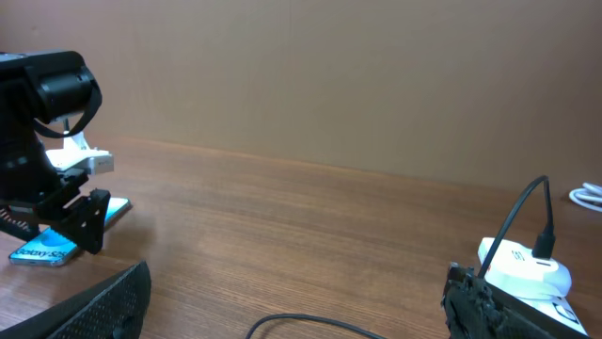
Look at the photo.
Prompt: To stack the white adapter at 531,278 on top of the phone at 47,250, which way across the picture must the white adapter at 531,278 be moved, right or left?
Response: Left

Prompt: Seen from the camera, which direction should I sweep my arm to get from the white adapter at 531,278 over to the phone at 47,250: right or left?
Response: Left

